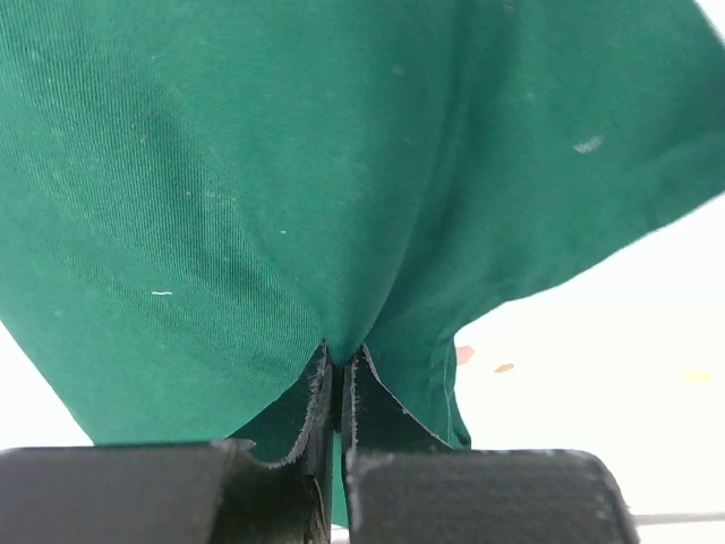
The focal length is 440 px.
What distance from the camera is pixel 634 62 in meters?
0.118

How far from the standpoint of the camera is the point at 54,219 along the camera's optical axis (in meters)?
0.158

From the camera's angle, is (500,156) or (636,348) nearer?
(500,156)

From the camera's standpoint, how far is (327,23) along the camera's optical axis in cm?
11.6

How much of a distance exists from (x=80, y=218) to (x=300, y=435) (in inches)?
5.13

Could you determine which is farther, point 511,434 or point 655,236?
point 511,434

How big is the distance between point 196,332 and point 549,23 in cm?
15.7

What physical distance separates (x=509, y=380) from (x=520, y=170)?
3.96 inches

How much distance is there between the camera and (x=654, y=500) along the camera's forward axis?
8.69 inches

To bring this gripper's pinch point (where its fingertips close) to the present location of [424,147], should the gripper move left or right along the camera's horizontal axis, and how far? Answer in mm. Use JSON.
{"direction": "right", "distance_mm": 25}

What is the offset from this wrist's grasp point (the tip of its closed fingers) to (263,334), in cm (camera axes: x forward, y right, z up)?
(1.7, -3.2, 0.2)

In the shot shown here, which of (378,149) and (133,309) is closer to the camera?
(378,149)

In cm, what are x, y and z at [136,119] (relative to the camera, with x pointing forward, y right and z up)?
(13.6, -7.3, 4.9)

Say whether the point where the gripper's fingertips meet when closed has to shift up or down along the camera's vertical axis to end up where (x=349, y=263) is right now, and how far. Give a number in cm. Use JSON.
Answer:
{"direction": "up", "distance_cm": 2.8}

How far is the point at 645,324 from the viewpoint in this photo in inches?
6.66

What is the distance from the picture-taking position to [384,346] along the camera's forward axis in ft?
0.518

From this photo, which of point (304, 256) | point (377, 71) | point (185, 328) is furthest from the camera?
point (185, 328)

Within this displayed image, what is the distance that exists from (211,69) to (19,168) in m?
0.080

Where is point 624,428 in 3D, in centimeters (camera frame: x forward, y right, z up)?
(19.9, 11.6, -7.0)

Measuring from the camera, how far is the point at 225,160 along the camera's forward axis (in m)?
0.141

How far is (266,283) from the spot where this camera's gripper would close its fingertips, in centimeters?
3.7

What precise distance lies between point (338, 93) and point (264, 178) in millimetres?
37

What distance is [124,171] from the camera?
0.472 feet

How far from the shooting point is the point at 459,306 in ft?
0.545

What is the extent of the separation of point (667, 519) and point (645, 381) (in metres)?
0.103

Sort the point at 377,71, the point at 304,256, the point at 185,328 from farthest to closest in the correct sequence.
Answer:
the point at 185,328, the point at 304,256, the point at 377,71

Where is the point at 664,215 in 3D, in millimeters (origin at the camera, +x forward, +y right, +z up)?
(140, 94, 19)
